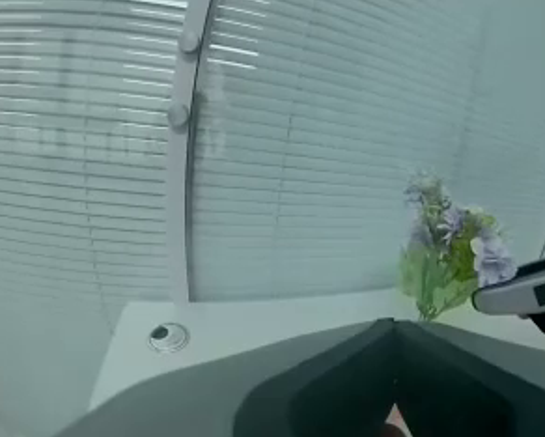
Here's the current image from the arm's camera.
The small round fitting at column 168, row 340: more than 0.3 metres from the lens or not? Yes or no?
yes
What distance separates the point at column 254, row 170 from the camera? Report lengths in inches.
19.7 inches
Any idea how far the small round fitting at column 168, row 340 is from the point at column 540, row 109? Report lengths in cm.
99.9 centimetres
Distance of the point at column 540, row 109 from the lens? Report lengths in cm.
48.5 centimetres
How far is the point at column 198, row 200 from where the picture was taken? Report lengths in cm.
51.2 centimetres
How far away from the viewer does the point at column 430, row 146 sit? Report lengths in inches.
19.9 inches
